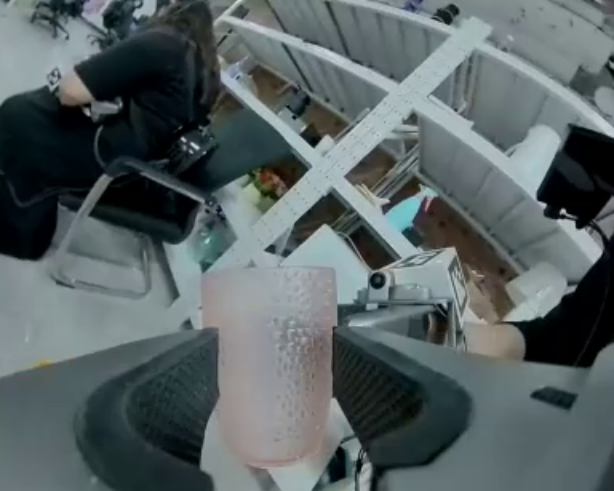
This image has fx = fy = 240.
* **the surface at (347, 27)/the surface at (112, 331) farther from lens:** surface at (347, 27)
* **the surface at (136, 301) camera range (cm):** 93.9
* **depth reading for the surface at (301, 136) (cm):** 95.7
